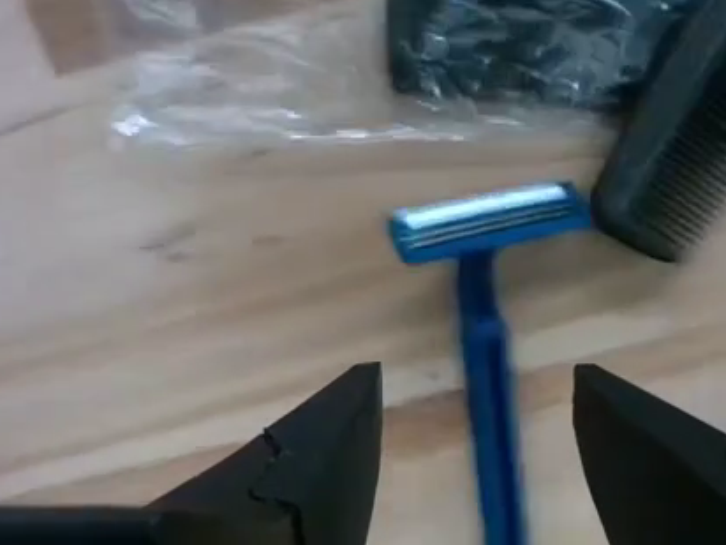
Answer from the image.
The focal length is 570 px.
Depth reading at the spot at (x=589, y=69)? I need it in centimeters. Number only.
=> 11
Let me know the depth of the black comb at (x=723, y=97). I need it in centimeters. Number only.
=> 10
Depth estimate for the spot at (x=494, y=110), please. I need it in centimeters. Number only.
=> 11
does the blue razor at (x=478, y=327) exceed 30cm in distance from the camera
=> No
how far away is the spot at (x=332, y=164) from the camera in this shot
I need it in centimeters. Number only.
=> 12
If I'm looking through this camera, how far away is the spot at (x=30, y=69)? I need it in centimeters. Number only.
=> 12
